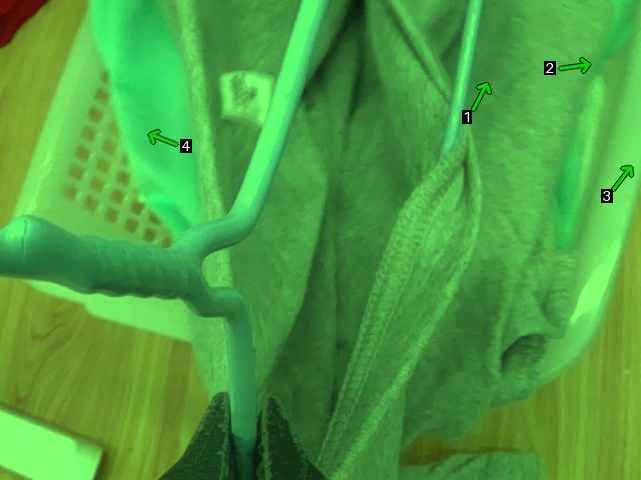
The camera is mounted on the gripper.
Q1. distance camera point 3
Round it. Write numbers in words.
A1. Twenty-seven centimetres.

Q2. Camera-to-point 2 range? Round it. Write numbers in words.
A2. Twenty-eight centimetres.

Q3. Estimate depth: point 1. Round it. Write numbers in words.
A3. Twenty-seven centimetres.

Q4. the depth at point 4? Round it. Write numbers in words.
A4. Thirty-five centimetres.

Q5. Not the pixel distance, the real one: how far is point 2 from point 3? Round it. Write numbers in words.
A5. Four centimetres.

